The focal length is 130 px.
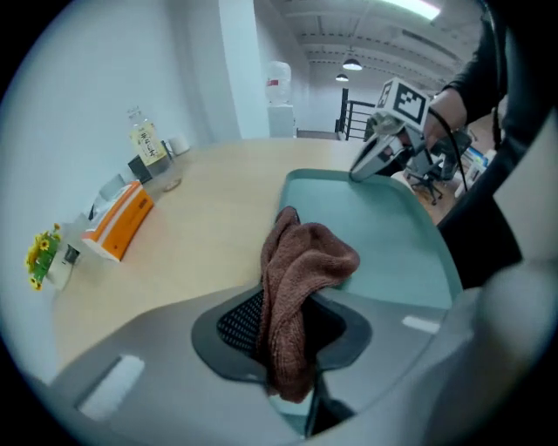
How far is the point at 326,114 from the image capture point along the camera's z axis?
3132mm

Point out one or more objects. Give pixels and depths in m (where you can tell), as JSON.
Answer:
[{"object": "cloth", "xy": [300, 270]}, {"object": "tray", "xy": [384, 234], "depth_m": 0.153}]

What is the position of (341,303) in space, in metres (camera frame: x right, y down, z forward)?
(0.037, 0.051, 0.068)

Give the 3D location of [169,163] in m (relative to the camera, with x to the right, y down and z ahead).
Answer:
(-0.279, -0.144, 0.260)

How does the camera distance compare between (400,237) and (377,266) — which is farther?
(400,237)

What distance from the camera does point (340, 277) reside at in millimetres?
110

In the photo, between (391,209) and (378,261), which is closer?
(378,261)

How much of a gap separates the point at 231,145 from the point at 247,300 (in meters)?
0.55

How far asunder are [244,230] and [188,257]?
0.09m

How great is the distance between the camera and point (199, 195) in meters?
0.25

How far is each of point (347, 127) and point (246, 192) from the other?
3.53 m

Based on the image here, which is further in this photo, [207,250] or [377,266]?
[207,250]

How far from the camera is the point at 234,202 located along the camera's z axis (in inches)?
8.71

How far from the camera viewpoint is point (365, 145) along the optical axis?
0.22m

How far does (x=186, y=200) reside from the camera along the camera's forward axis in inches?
9.52

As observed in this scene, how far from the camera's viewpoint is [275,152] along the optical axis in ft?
1.20

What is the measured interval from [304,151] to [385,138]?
230 mm

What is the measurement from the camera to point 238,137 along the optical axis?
2.848 feet
